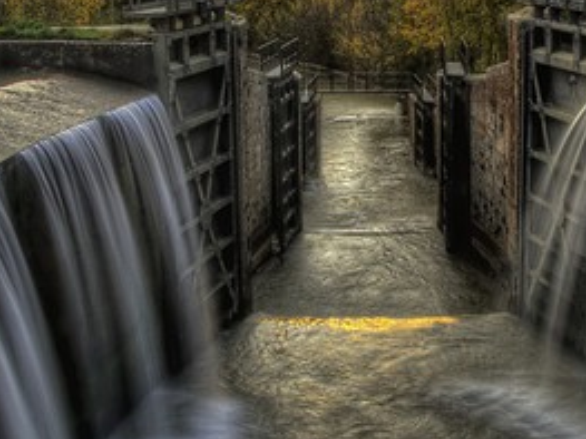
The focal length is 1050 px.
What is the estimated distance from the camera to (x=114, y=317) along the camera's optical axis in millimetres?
13069

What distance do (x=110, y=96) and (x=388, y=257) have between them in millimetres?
10928

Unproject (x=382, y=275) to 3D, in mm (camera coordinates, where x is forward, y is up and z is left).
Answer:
(23036, -1201, -1958)

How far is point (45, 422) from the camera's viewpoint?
10.6 meters

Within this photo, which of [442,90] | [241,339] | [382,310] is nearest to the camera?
[241,339]

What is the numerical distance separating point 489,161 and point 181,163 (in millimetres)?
9031

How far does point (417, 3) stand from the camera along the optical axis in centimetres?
4760

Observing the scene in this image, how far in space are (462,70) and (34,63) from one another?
12408 mm

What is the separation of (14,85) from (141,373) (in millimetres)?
4297

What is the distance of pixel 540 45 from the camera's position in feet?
62.9

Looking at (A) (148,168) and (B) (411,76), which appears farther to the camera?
(B) (411,76)

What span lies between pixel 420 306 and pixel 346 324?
4.14 metres

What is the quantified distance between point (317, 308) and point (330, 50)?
131ft

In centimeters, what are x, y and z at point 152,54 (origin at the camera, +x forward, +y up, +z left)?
(1600, 252, 213)

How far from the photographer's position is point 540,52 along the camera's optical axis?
18.9 metres

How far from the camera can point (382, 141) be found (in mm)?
41029

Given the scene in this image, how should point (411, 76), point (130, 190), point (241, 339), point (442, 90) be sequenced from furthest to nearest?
point (411, 76), point (442, 90), point (241, 339), point (130, 190)

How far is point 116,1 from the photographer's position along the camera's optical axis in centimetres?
5673

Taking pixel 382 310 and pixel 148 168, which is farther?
pixel 382 310

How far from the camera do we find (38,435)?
10419 millimetres

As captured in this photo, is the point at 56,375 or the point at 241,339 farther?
the point at 241,339

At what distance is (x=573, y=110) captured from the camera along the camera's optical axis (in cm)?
1758

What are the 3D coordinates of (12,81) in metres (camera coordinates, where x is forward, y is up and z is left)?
(15.92, 2.08, 4.19)
